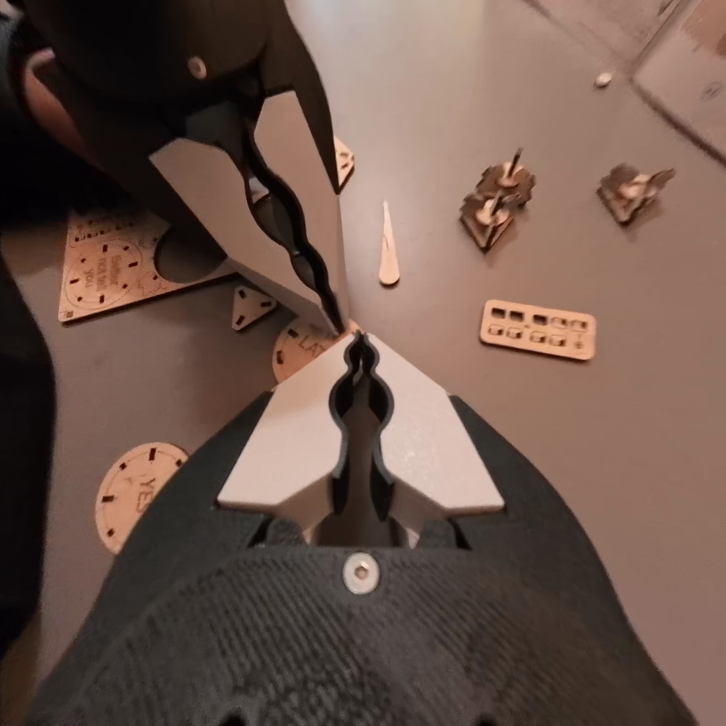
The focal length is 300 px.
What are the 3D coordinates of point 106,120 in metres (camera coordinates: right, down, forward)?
(-0.086, -0.081, 0.102)

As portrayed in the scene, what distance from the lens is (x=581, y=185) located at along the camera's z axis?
0.184 metres

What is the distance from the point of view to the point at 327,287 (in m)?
0.147

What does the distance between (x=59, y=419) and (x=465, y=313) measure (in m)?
0.235

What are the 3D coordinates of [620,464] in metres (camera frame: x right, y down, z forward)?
(0.115, 0.046, 0.136)

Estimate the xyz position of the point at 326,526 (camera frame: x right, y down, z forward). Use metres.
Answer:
(-0.017, 0.076, 0.141)

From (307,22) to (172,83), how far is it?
0.257 m

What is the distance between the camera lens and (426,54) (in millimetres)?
235

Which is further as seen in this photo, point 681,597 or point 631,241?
point 631,241

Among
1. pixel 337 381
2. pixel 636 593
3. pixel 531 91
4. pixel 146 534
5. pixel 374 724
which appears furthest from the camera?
pixel 531 91

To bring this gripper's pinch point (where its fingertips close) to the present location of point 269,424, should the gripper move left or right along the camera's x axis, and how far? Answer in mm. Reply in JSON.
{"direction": "left", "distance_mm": 26}

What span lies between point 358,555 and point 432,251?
168 mm

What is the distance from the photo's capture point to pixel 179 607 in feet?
0.151

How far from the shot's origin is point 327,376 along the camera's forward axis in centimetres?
10.2

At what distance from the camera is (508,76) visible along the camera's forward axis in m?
0.218

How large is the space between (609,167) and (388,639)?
0.258 meters

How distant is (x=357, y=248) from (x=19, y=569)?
0.762 ft

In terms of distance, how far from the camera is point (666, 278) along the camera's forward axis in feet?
0.525

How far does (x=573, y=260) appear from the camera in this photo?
16.9 centimetres

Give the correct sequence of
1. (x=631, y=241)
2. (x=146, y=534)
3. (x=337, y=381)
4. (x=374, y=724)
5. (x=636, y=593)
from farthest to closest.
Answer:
1. (x=631, y=241)
2. (x=636, y=593)
3. (x=337, y=381)
4. (x=146, y=534)
5. (x=374, y=724)

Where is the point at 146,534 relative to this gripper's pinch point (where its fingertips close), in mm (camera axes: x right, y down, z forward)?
(-42, 48, -94)

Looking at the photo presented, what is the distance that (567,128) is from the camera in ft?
0.649

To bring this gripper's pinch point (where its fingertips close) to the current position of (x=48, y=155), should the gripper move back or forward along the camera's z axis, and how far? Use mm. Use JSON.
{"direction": "forward", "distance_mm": 31}

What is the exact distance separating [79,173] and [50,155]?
0.025 m

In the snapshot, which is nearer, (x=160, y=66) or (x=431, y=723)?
(x=431, y=723)

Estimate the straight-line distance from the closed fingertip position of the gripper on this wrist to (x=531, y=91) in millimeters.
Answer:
218

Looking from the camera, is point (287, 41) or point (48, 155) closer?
point (287, 41)
